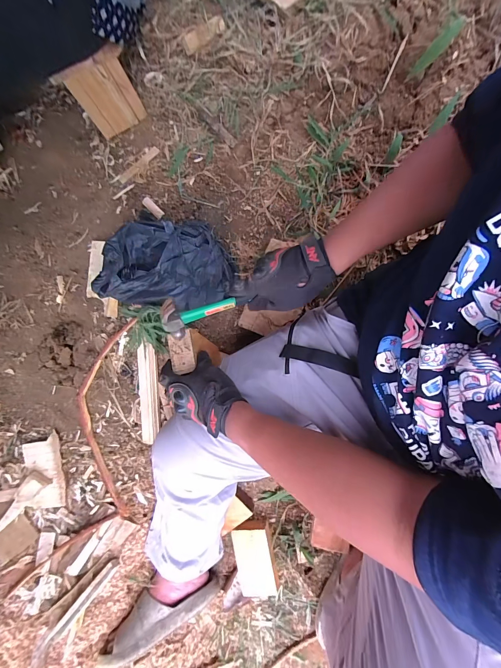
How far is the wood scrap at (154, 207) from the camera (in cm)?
65.9
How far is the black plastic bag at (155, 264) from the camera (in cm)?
63.8
